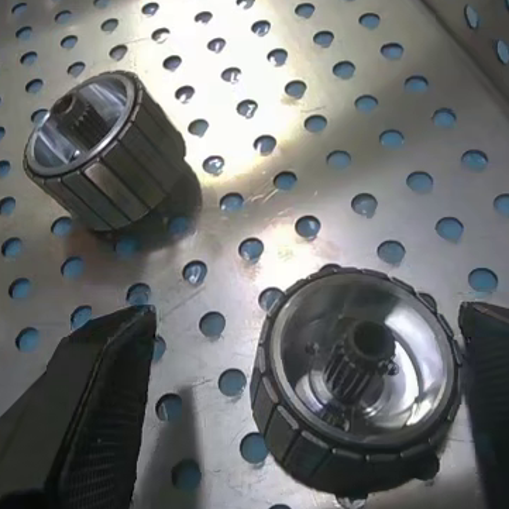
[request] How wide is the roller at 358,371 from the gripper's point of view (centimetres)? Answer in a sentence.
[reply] The real-world width of the roller at 358,371 is close to 4 centimetres.
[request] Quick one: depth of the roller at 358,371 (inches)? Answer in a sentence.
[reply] The range from the camera to the roller at 358,371 is 4 inches.
